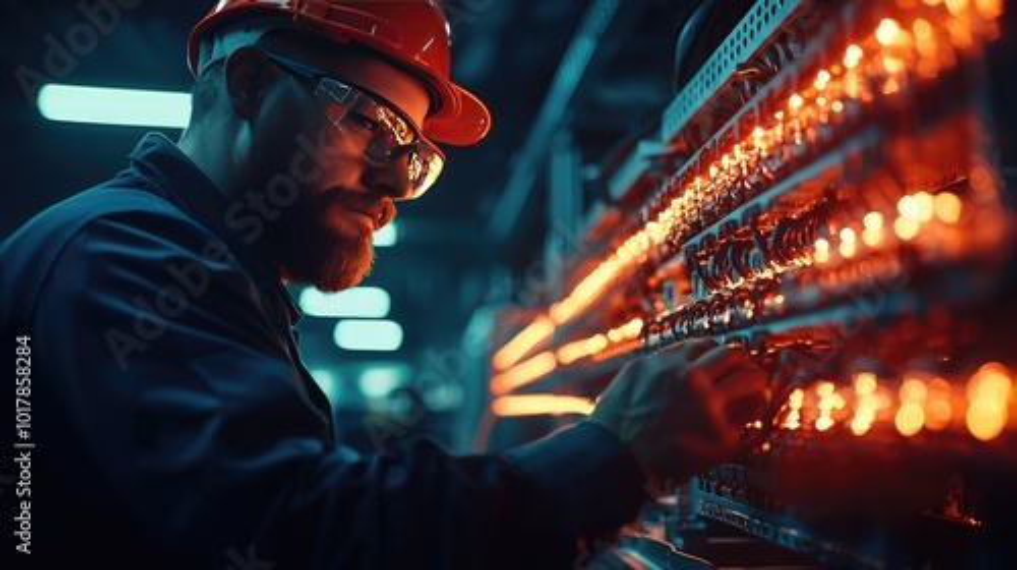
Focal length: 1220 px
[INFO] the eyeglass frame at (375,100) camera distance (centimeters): 89.1
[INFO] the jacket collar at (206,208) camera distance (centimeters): 82.5
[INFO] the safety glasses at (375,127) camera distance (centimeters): 88.8
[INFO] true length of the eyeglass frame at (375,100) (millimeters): 158
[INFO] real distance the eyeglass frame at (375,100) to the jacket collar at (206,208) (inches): 5.9
